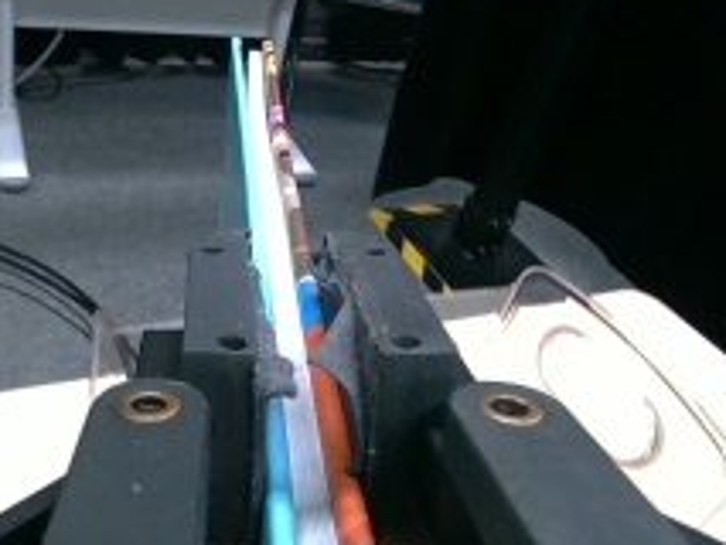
Measured from the camera, point column 356, row 49 is 2.63 m away.
Seen from the camera, of point column 598, row 56 and point column 250, row 543 the further one is point column 598, row 56.
The depth at point column 717, row 318 is 1.43 m.
From the camera's viewpoint, the closer of point column 301, row 5 and point column 683, row 185 is point column 683, row 185.
